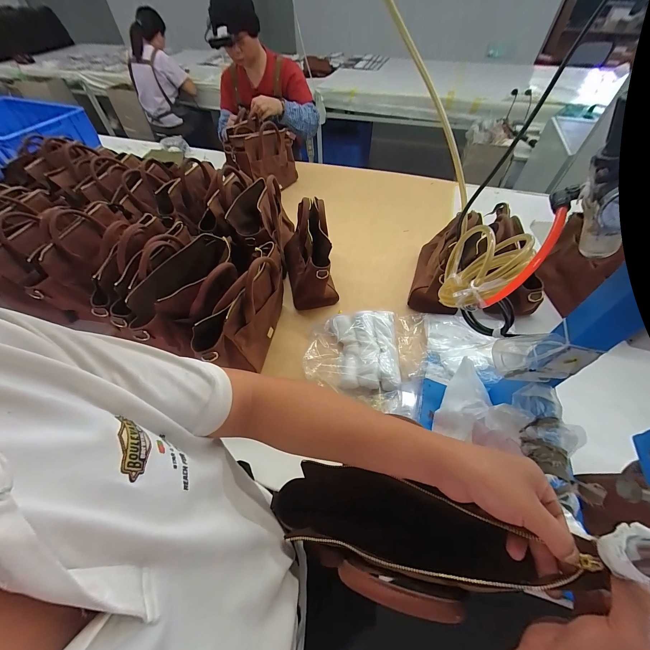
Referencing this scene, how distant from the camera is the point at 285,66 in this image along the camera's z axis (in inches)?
42.94

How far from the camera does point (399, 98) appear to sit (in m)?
1.67

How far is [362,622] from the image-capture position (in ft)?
1.59

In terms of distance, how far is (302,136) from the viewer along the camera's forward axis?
4.065 ft

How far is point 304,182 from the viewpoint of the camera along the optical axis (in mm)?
1157

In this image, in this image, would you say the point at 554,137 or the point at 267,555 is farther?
the point at 554,137

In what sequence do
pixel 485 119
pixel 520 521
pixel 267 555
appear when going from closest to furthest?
pixel 520 521, pixel 267 555, pixel 485 119

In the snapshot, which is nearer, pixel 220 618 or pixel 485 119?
pixel 220 618

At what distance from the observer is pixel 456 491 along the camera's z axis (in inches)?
10.48

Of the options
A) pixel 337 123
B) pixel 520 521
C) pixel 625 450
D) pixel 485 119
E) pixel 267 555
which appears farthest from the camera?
pixel 337 123

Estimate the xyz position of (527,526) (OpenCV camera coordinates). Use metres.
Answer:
(0.174, 0.173, 0.235)

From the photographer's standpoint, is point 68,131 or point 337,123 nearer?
point 68,131

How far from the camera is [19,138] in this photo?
3.071ft

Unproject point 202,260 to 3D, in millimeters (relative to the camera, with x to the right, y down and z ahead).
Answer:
(-318, -166, 710)

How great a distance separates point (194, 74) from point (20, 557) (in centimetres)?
291.9

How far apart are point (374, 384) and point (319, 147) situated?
239.1 cm

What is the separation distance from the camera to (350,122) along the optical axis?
6.718 feet

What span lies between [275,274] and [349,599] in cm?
62.7

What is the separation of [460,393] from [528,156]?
162.7cm

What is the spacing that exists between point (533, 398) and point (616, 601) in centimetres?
20.7

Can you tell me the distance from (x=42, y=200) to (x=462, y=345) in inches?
43.82

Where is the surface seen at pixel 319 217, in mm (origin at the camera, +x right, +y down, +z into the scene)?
(-12, -253, 646)

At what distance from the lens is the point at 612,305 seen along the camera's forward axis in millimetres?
305
